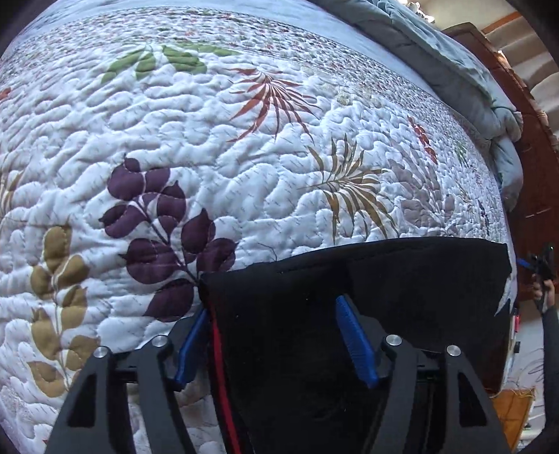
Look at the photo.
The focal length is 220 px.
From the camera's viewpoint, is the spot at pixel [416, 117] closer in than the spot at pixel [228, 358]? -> No
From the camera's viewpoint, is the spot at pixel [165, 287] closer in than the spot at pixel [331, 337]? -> Yes
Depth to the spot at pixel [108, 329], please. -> The spot at pixel [108, 329] sits 75 mm from the camera.
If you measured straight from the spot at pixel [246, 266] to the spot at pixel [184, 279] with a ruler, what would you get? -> The estimated distance from the spot at pixel [184, 279] to the spot at pixel [246, 266] is 32 mm.
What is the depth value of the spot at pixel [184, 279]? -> The spot at pixel [184, 279] has a depth from the camera of 97 mm.
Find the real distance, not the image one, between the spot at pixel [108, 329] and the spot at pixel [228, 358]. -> The 3D distance between the spot at pixel [108, 329] and the spot at pixel [228, 358] comes to 64 mm.
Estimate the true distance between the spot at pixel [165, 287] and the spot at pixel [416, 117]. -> Measured in 3D, the distance from the spot at pixel [165, 287] to the spot at pixel [416, 117] is 435 mm.
